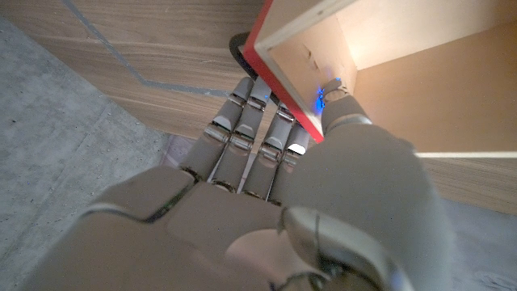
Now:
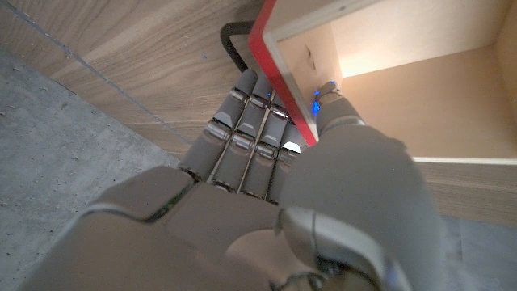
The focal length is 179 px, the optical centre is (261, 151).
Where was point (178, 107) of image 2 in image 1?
[138, 12]
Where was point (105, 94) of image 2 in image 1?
out of view
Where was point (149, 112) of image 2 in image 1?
[81, 17]
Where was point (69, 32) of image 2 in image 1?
out of view
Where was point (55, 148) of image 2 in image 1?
out of view
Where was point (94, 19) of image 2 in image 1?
out of view
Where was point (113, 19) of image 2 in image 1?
out of view
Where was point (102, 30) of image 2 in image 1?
out of view
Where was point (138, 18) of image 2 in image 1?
out of view
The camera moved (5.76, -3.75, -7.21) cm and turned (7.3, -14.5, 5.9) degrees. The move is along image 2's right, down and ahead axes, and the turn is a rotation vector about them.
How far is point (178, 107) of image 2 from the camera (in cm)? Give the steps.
Same point in image 1: (138, 12)
Lens distortion: small, but non-square pixels can throw off triangulation
Estimated depth ≈ 36.1 cm
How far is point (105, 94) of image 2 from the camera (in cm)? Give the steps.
Same point in image 1: out of view, so can't triangulate
Estimated depth ≈ 41.8 cm
